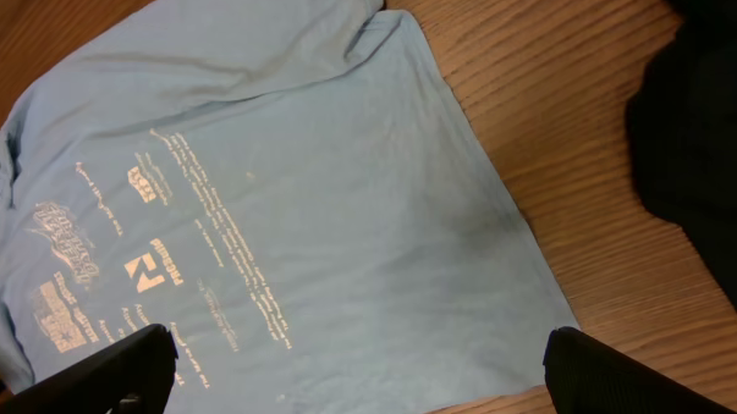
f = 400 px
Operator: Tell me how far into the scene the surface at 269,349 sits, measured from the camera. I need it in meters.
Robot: Maybe 0.411m.
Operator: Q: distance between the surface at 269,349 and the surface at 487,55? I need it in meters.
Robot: About 0.346m apart.
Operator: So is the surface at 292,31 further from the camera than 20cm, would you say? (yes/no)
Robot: yes
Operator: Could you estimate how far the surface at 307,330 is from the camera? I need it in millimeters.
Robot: 395mm.
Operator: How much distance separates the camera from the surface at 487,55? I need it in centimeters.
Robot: The surface at 487,55 sits about 30.9cm away.
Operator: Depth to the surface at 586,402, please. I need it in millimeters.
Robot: Maybe 82mm.
